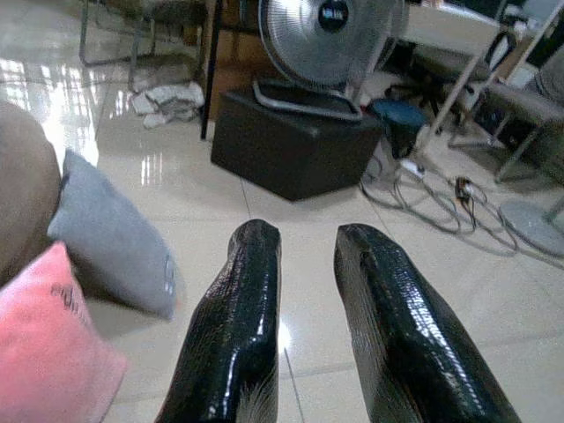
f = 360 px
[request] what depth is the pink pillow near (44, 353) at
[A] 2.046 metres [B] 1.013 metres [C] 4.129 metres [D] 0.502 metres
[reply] D
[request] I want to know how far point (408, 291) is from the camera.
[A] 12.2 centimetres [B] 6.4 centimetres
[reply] B
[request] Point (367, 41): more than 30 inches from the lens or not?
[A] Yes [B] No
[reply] A
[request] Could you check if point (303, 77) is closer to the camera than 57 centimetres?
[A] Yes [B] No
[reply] B
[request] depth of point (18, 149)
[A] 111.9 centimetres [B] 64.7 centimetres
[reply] B
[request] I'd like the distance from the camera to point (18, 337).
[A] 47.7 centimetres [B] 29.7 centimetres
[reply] A
